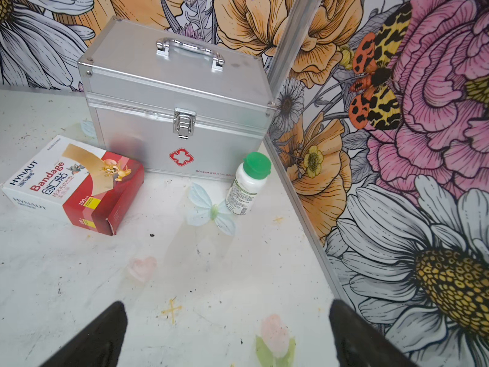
- Width of the silver first-aid case please.
- 24.6 cm
- Where along the depth axis is the silver first-aid case, counting from the camera?
- 26.7 cm
- Find the distance between the red-and-white bandage box and the camera.
- 27.6 cm
